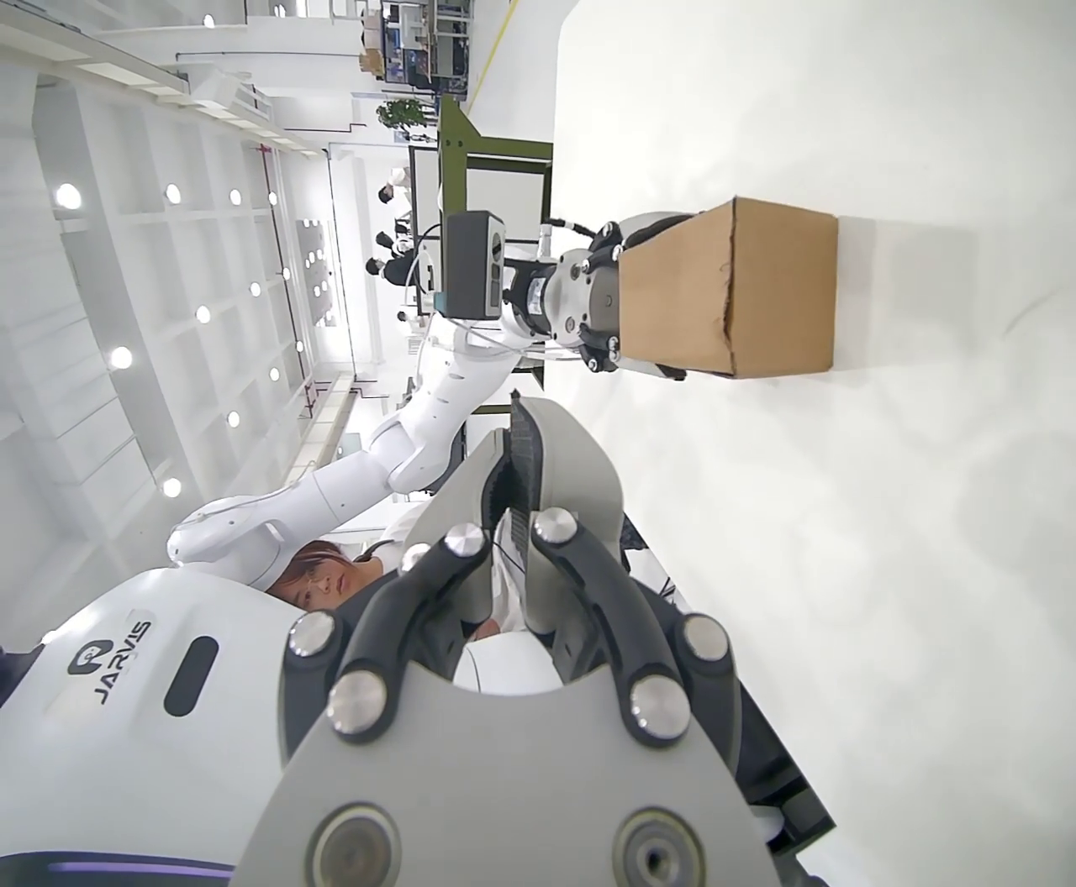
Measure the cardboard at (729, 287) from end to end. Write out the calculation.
True span ≈ 11.6 cm
Edges: (619, 287), (836, 287)
Span in pixels = 836 - 619 = 217 px
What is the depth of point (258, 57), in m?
3.338
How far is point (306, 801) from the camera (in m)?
0.043
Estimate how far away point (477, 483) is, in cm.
10.3
